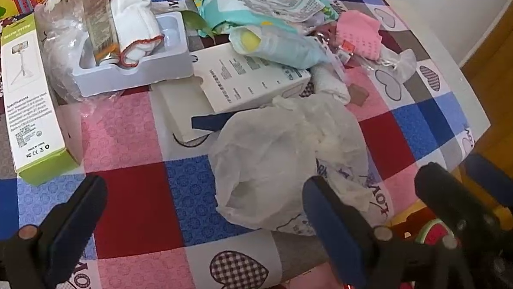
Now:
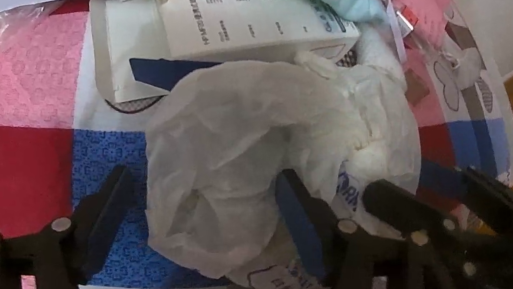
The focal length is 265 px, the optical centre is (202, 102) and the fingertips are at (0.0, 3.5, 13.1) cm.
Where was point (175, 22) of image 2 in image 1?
[211, 94]
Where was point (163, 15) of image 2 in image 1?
[204, 91]
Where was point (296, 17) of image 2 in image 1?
[272, 76]
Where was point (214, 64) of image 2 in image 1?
[236, 111]
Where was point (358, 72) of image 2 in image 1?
[313, 98]
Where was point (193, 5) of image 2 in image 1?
[217, 82]
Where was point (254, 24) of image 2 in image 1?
[251, 86]
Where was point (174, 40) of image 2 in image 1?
[214, 103]
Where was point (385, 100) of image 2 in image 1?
[332, 112]
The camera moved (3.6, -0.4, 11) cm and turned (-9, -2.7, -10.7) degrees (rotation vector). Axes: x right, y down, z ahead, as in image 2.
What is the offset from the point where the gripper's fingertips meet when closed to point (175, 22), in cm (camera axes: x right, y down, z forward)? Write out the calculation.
Same point in image 1: (211, 94)
Lens distortion: small
Without the rotation = (211, 94) rotated by (9, 2.7, 10.7) degrees = (229, 55)
Shift in x = 229 − 175 = 54 px
Pixels from centre = 229 − 202 = 27 px
Depth = (focal length × move right − pixels from centre × move ahead) / shift = (265 × 3.6 − 27 × 11) / 54 = (954 − 297) / 54 = 657 / 54 = 12.2 cm
Right of the camera = (x − centre x) × depth / focal length = (175 − 202) × 12.2 / 265 = -1.2 cm
Down from the camera = (y − centre y) × depth / focal length = (22 − 102) × 12.2 / 265 = -3.7 cm
Offset = (right, down, depth) − fingertips = (-1.2, -3.7, 12.2) − (0.0, 3.5, 13.1) = (-1.2, -7.2, -0.9) cm
Between the fingers? no
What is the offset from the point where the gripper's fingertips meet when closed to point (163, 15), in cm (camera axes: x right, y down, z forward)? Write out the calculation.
Same point in image 1: (204, 91)
Lens distortion: small
Without the rotation = (204, 91) rotated by (9, 2.7, 10.7) degrees = (223, 51)
Shift in x = 223 − 163 = 60 px
Pixels from centre = 223 − 202 = 21 px
Depth = (focal length × move right − pixels from centre × move ahead) / shift = (265 × 3.6 − 21 × 11) / 60 = (954 − 231) / 60 = 723 / 60 = 12.1 cm
Right of the camera ≈ -1.9 cm
Down from the camera ≈ -4.2 cm
Offset = (right, down, depth) − fingertips = (-1.9, -4.2, 12.1) − (0.0, 3.5, 13.1) = (-1.9, -7.7, -1.0) cm
Between the fingers? no
